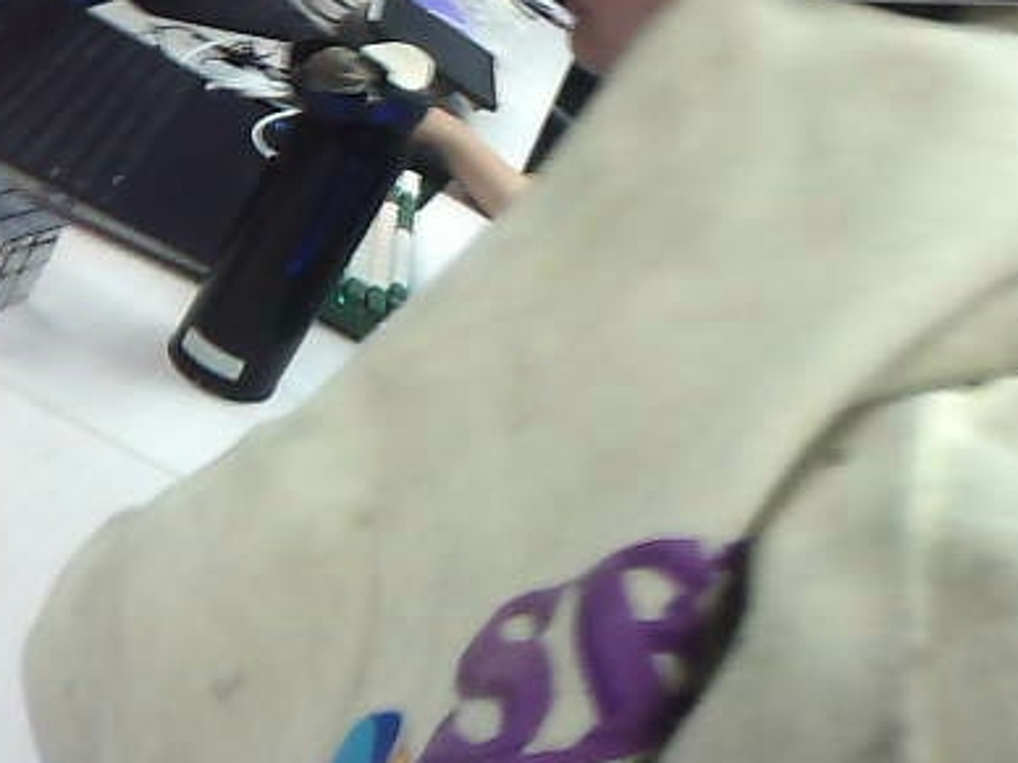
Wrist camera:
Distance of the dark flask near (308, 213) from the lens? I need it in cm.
74.5 centimetres

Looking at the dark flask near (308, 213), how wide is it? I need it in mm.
70 millimetres

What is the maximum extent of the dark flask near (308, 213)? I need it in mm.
254 millimetres

